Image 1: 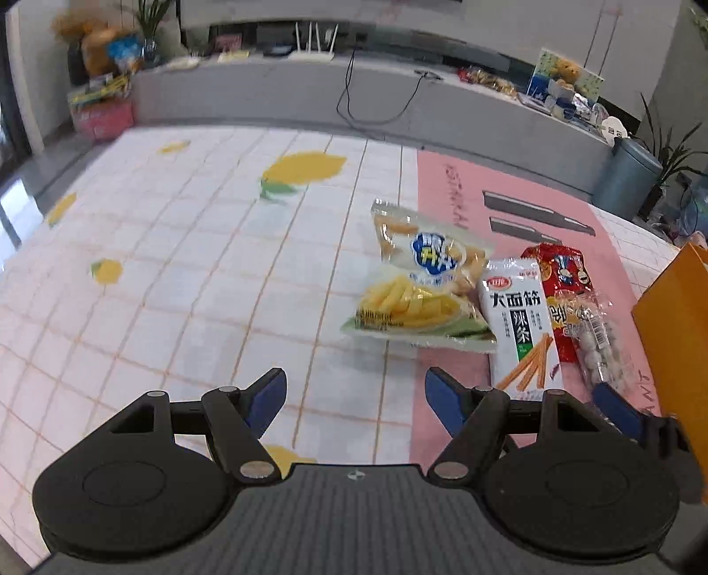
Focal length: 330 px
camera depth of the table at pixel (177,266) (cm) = 25.6
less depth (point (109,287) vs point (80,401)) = point (80,401)
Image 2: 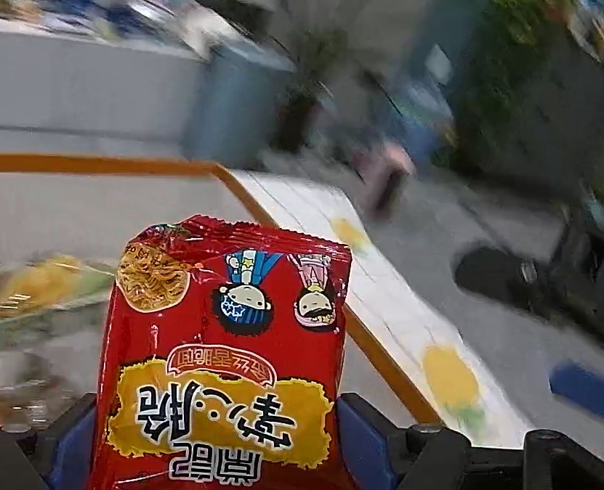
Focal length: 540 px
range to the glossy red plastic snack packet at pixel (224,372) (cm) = 12.8
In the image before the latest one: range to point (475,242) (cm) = 25.2
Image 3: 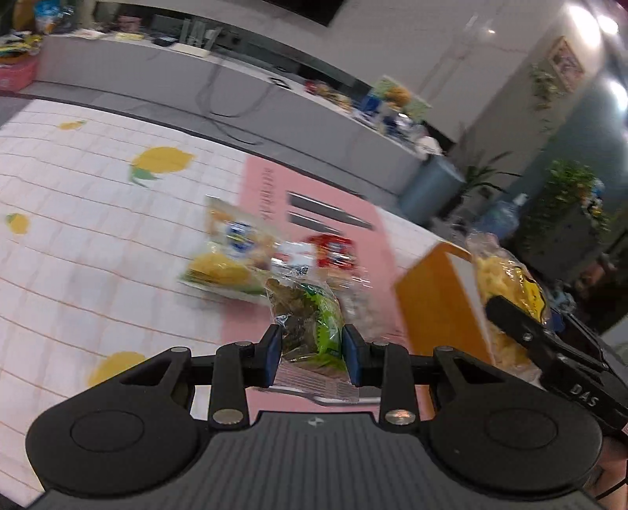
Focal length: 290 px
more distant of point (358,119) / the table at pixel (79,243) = point (358,119)
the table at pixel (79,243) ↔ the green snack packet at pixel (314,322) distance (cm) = 28.3
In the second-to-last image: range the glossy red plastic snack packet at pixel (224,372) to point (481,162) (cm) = 267.2
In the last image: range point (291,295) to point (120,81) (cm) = 162.8
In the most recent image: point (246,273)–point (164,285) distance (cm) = 9.0
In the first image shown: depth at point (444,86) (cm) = 110.8
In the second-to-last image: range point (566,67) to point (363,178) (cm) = 134.4
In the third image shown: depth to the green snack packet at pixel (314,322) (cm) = 14.0
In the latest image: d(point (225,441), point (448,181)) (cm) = 167.2
